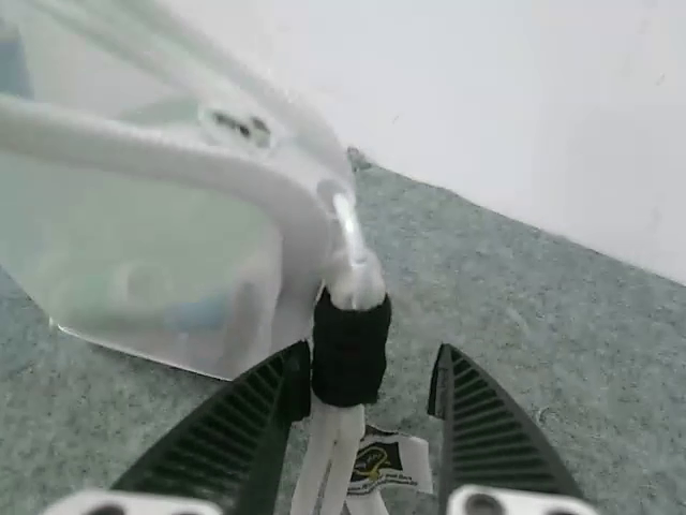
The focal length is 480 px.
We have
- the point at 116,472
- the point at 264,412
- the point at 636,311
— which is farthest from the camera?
the point at 636,311

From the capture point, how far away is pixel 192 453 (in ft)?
0.283

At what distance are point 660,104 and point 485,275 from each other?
16.0 centimetres

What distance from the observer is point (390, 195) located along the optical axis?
1.367 feet

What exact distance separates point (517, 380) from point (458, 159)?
21.4 centimetres

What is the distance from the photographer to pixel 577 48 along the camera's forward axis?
33.1 centimetres

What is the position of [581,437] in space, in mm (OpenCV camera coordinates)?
(111, 87, 236)

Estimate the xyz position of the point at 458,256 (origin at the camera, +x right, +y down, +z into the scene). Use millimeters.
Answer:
(77, -1, 353)

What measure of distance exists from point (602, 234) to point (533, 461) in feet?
1.086

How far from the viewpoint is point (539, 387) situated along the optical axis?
26.2 centimetres

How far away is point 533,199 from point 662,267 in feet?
0.341

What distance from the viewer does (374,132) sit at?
454mm

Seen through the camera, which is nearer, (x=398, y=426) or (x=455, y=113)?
(x=398, y=426)

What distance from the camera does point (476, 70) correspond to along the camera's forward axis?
0.379 m

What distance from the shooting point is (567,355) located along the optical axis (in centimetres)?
28.2

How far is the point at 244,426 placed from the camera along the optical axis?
0.317 feet

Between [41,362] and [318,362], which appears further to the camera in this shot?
[41,362]

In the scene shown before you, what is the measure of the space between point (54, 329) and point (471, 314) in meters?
0.252

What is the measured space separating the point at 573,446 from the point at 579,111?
0.237 meters

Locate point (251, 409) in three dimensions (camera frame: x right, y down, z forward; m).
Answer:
(-0.021, 0.032, 0.102)

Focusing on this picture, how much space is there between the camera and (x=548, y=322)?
0.304m

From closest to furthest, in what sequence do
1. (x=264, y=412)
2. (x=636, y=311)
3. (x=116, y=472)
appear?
(x=264, y=412) → (x=116, y=472) → (x=636, y=311)

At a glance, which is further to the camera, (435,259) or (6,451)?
(435,259)
